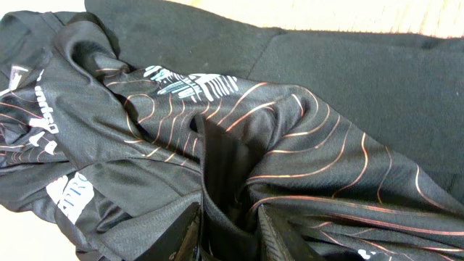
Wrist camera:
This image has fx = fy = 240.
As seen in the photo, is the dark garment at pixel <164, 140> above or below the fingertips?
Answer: above
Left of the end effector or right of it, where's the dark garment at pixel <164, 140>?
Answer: left
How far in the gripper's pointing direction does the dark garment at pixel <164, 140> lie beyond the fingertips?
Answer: 70 mm
